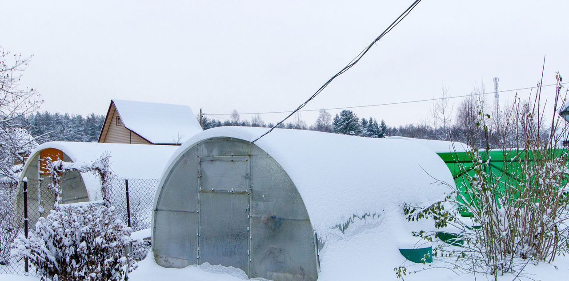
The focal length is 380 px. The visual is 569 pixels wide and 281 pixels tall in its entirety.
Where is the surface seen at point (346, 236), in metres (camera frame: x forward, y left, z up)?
(5.67, -0.92, -1.41)

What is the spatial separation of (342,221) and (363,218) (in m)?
0.66

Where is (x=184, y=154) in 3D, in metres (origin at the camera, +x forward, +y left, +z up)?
(6.79, 1.77, -0.24)

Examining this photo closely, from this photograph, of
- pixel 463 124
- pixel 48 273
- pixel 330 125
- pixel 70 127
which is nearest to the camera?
pixel 48 273

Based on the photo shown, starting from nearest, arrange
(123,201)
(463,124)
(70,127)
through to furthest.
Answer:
1. (123,201)
2. (463,124)
3. (70,127)

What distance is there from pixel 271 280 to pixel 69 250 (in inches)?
108

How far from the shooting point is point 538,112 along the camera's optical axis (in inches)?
188

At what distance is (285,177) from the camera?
557cm

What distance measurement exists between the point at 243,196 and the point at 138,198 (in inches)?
192

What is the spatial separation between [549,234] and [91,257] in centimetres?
539

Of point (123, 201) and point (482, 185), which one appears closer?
point (482, 185)

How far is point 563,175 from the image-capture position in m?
4.93

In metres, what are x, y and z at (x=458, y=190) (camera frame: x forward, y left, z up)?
(5.35, -2.43, -0.70)

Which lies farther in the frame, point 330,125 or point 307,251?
point 330,125

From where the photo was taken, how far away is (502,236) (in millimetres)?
4695

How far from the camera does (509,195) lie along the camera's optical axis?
16.5 ft

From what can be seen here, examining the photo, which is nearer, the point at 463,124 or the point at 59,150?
the point at 59,150

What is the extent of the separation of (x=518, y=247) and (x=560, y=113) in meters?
1.74

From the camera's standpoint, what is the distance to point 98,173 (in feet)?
25.3

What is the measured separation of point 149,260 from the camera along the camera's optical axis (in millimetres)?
6984

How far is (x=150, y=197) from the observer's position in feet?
32.9

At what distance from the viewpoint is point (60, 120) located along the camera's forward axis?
6059cm

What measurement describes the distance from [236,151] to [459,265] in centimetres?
364
